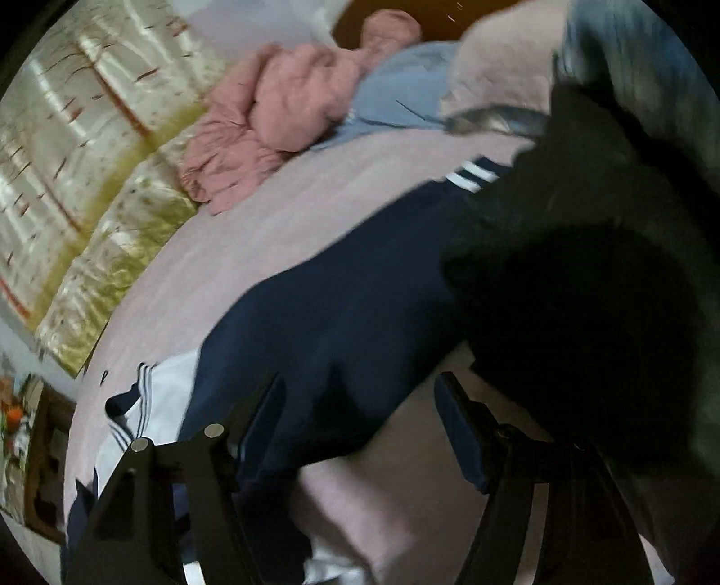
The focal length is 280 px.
Find the real distance, not the image one, between the spot at 204,180 and the navy sleeve at 341,315. (in cm) Answer: 86.5 cm
So how much further back is the spot at 504,136 than the navy sleeve at 341,315, then? (in cm) Answer: 6.1 cm
When you look at this photo, can you tell me which of the two, the spot at 204,180 or the spot at 293,263, is positioned farther away from the camera that took it? Answer: the spot at 204,180
Depth of the spot at 267,108 from the viewer? (in cm) Answer: 48.6 cm
Say which is nearer to the lens: the spot at 540,200 or the spot at 321,392. Answer: the spot at 540,200
How far away does the spot at 465,108 sit from the point where this was shot? (in cm) Answer: 24.0 cm
